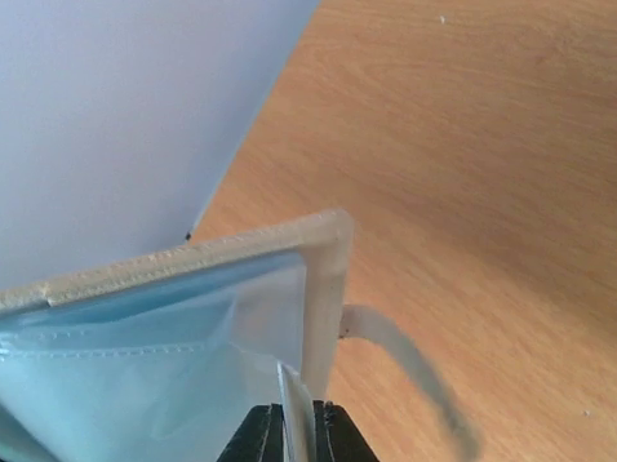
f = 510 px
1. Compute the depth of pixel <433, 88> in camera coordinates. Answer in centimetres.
Close to 40.4 centimetres.
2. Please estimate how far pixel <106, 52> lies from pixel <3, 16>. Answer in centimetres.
It comes to 10.3 centimetres.
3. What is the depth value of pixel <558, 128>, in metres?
It's 0.316 metres away.
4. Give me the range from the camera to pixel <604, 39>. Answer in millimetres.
314 millimetres from the camera.
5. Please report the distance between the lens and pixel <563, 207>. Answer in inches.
11.7 inches, roughly.
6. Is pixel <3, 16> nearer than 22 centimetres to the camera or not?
no
